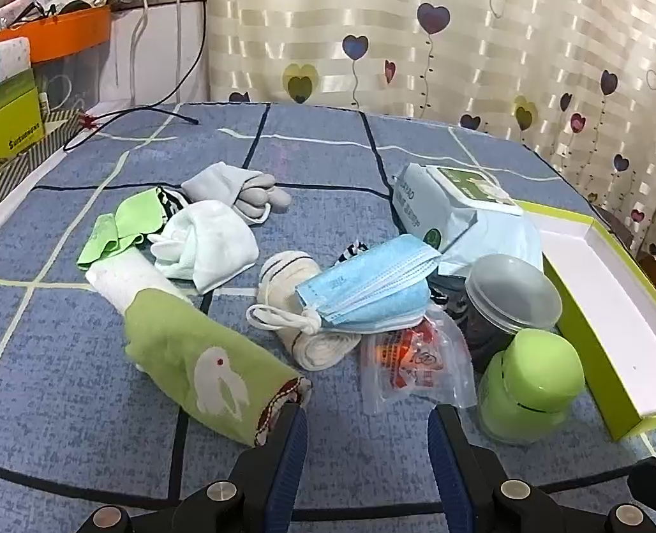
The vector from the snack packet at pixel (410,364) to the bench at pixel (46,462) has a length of 9 inches.
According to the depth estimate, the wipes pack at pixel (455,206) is 12 inches from the camera.
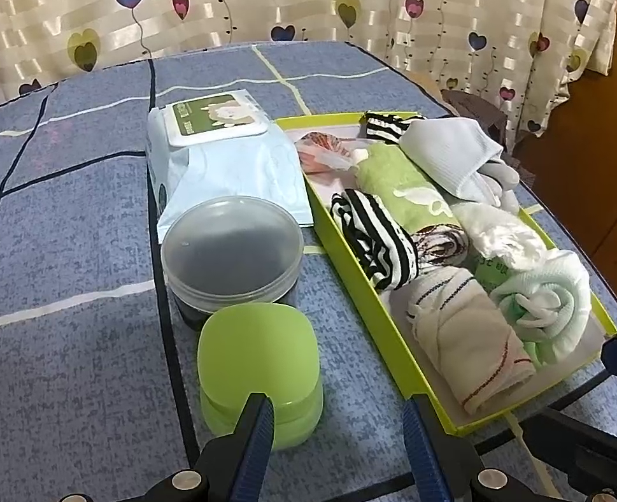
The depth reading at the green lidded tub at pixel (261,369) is 6 inches.
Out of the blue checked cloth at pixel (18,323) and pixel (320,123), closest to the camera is the blue checked cloth at pixel (18,323).
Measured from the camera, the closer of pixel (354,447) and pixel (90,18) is pixel (354,447).
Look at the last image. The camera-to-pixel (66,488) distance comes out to 6 inches.
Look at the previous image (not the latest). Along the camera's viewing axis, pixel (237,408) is 7 inches out.
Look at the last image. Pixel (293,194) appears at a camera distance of 9 inches.
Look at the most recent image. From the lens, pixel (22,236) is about 10 inches away.
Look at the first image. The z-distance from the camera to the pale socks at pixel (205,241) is 10 inches.
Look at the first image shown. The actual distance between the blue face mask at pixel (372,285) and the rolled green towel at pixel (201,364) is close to 4 inches.
